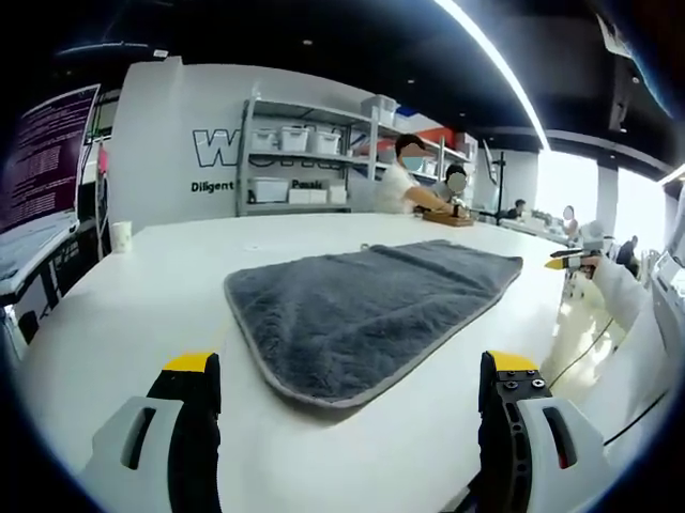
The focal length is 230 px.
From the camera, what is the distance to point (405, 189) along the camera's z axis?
1.513m

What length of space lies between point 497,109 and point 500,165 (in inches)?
106.07

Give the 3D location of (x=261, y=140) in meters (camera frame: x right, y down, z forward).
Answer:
(-0.889, -1.198, 2.018)

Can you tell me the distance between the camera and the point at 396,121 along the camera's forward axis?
2.824 meters

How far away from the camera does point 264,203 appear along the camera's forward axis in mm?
2226

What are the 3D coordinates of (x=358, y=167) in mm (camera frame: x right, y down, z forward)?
(159, -1334, 3231)

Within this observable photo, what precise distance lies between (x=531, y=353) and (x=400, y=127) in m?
3.401

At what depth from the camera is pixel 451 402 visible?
0.495ft

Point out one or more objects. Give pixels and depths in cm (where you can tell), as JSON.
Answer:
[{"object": "white table", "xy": [139, 300]}, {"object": "grey towel", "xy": [363, 310], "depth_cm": 28.9}, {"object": "paper cup", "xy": [119, 236]}, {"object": "sleeve", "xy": [627, 300]}]

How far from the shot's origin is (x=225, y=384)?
15.4 centimetres

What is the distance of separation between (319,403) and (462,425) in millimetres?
117

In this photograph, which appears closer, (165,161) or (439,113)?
(165,161)

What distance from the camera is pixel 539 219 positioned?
2.494 metres

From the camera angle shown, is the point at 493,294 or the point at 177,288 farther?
the point at 493,294

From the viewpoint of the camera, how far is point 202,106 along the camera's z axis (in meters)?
1.819

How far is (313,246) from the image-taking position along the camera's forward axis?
1.985ft

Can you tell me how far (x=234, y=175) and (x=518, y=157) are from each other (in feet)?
21.422

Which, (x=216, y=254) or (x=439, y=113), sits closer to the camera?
(x=216, y=254)
